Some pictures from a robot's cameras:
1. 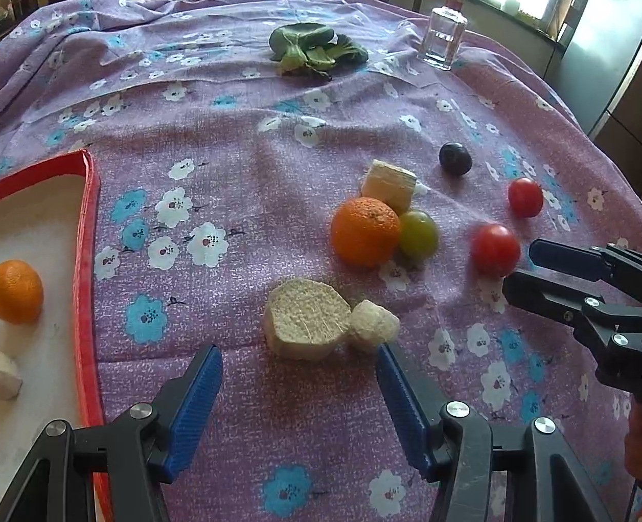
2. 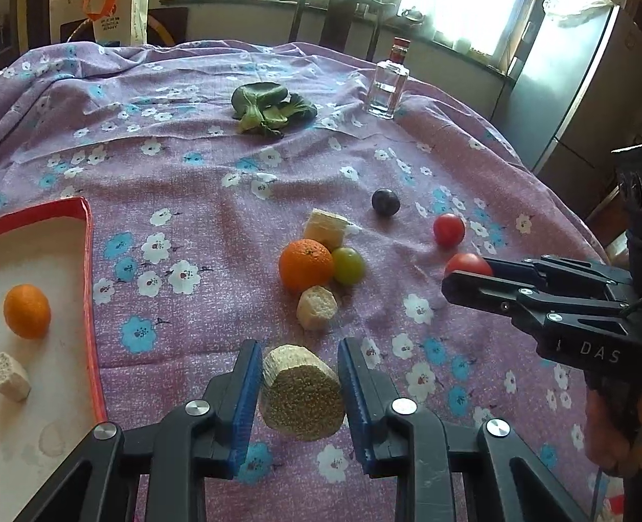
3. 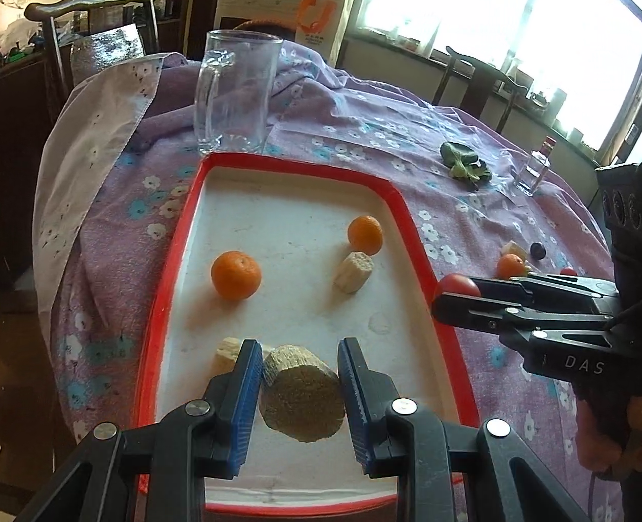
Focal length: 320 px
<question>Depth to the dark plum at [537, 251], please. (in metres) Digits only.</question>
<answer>0.386</answer>
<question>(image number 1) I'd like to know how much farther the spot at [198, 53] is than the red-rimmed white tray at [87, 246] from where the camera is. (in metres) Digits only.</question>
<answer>0.168</answer>
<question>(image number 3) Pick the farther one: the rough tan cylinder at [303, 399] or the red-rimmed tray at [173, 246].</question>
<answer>red-rimmed tray</answer>
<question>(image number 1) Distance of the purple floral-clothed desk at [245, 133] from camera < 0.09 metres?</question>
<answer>No</answer>
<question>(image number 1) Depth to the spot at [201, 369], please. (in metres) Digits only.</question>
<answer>0.095</answer>
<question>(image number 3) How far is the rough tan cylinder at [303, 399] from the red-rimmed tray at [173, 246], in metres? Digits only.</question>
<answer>0.152</answer>
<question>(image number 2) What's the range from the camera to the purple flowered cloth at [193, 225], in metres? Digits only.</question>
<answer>0.232</answer>
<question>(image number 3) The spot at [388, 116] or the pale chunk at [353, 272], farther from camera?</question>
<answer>spot at [388, 116]</answer>
